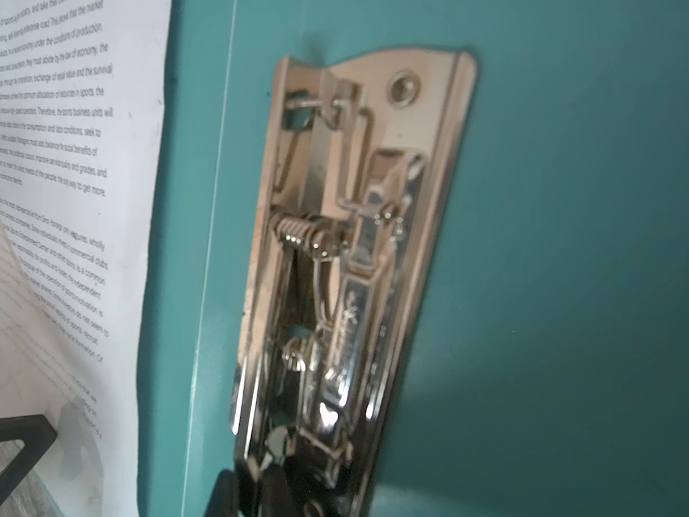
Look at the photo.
Q1. How far away from the viewer does the silver metal clip at (343, 291) sit (cm)?
A1. 7.6 cm.

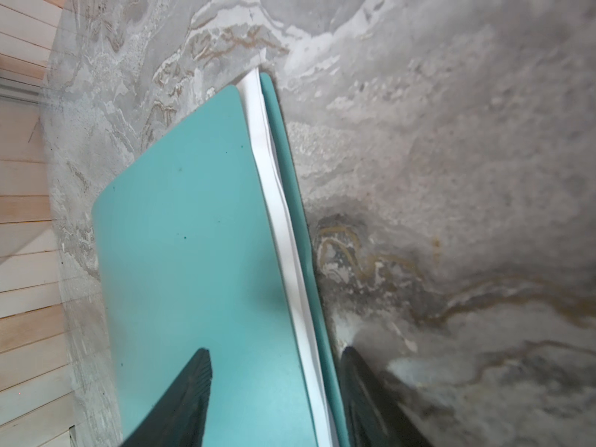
Q2. How far away from the viewer does the point at (403, 293) sit (cm)?
A2. 8.3 cm.

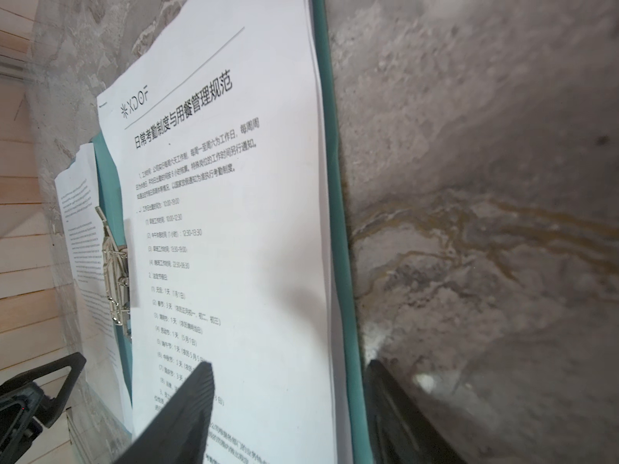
Q3. How far away from the viewer does the marble table at (499, 161) sit (cm)?
A3. 7.1 cm.

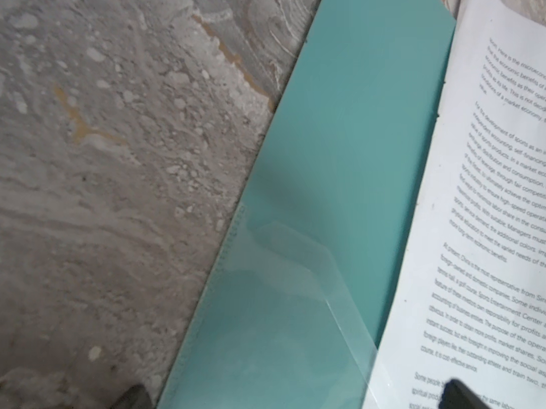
Q4. How far away from the viewer does the point at (86, 243) sit (cm)?
A4. 9.4 cm.

